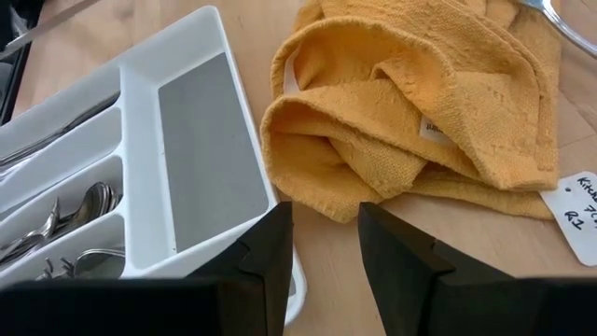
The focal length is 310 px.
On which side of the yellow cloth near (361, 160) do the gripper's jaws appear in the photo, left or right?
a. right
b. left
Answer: b
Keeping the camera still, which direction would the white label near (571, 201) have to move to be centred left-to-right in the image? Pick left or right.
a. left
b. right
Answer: a
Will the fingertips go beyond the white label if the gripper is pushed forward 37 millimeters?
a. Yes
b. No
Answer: b
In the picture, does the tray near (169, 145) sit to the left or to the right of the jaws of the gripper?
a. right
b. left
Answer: b
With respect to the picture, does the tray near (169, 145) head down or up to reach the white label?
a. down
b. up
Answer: a
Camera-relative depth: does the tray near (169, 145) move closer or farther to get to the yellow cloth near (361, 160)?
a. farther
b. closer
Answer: b
